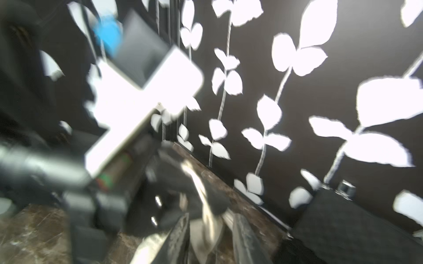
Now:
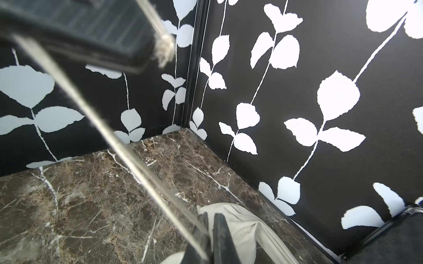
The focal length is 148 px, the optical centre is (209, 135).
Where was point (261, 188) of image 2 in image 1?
[236, 184]
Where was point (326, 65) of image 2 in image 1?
[258, 90]
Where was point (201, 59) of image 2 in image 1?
hidden
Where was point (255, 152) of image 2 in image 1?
[227, 157]
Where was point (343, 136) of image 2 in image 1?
[278, 139]
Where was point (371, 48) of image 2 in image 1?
[279, 81]
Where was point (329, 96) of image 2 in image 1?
[265, 112]
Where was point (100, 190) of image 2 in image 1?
hidden
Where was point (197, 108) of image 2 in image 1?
[181, 125]
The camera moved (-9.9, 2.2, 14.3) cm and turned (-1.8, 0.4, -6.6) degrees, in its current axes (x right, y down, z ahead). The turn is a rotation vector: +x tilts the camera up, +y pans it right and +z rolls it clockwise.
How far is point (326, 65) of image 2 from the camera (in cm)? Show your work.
Same point in image 1: (258, 90)
Lens distortion: small
With the camera's turn undone = (258, 90) rotated by (1.8, -0.4, 6.6) degrees = (262, 91)
Disparity in x = 262 - 326 = -64 px
Pixels from centre = 262 - 209 = 53 px
Depth = (focal length * move right - pixels from centre * move ahead) / disparity = (148 * (-9.9) - 53 * 14.3) / (-64) = (-1465.2 - 757.9) / (-64) = -2223.1 / (-64) = 34.7 cm
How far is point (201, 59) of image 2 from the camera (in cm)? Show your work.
Same point in image 1: hidden, so can't triangulate
Depth by eye ~ 61.7 cm
